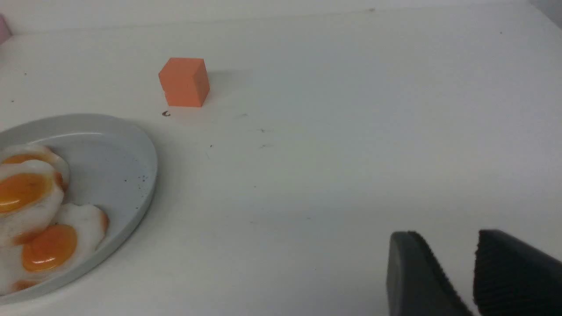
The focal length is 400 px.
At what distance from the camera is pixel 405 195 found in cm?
30.0

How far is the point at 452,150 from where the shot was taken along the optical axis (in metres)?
0.333

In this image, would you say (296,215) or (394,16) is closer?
(296,215)

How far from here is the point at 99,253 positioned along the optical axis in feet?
0.854

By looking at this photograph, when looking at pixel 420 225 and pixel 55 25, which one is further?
pixel 55 25

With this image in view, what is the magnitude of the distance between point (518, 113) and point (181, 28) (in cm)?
41.9

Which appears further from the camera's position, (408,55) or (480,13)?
(480,13)

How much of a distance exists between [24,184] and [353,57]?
13.50 inches

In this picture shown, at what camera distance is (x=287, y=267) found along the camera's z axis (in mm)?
261

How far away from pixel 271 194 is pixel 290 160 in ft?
0.134

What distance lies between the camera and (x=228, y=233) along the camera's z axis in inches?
11.20

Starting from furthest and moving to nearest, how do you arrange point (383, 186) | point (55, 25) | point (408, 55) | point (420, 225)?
1. point (55, 25)
2. point (408, 55)
3. point (383, 186)
4. point (420, 225)

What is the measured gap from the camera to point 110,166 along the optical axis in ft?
1.115

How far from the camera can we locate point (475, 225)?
0.276 m

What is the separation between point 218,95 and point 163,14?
207mm

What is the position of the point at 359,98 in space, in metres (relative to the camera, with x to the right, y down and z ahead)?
(0.070, -0.066, 0.396)

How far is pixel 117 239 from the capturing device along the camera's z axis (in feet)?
0.885

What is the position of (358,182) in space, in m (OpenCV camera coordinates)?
(0.055, 0.014, 0.312)

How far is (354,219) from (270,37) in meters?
0.307

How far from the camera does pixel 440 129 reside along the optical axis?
1.160ft

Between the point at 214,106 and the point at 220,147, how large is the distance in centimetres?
6.5

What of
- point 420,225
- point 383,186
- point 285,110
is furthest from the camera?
point 285,110

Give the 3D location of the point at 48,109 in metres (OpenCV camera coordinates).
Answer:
(-0.250, -0.058, 0.415)
